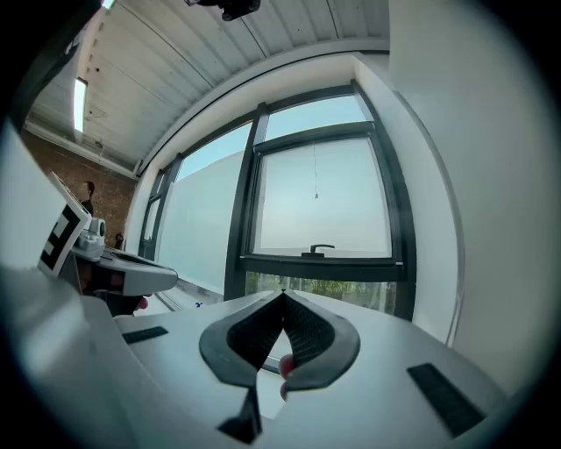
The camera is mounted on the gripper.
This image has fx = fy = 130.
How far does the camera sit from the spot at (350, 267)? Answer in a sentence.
The distance from the camera to the spot at (350, 267) is 54.2 cm.

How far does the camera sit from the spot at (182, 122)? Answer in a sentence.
The distance from the camera to the spot at (182, 122) is 126.9 cm.

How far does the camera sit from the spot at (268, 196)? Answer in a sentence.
The distance from the camera to the spot at (268, 196) is 88.1 cm.

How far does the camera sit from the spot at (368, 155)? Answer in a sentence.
The distance from the camera to the spot at (368, 155) is 67.9 cm.

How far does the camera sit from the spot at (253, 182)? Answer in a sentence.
The distance from the camera to the spot at (253, 182) is 86.3 cm.

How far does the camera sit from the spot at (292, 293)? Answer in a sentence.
The distance from the camera to the spot at (292, 293) is 10.1 cm.

